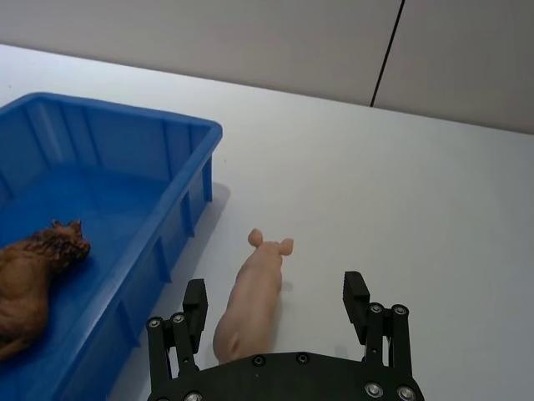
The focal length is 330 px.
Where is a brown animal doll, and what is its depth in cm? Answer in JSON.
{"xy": [244, 332], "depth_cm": 16.8}
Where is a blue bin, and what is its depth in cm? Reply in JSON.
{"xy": [125, 169], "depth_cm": 32.5}
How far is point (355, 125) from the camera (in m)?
0.457
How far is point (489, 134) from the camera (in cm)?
47.4
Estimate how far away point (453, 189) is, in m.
0.365
